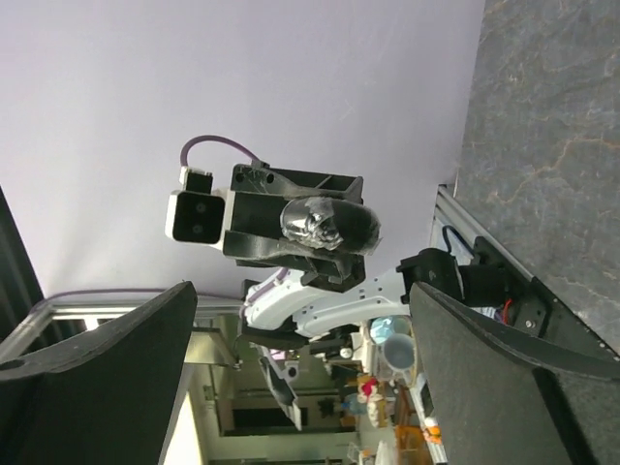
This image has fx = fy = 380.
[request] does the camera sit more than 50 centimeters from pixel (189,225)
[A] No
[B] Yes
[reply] A
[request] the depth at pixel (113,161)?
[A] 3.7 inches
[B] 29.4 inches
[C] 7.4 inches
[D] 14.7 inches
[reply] B
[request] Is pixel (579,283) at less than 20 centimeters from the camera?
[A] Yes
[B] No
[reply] B
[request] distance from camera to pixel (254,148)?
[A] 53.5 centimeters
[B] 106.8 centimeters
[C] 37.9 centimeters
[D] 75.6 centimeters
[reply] D
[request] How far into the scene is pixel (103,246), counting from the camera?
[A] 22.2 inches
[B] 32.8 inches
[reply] B
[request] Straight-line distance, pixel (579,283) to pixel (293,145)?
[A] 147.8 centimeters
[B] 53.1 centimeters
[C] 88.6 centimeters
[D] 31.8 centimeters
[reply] B
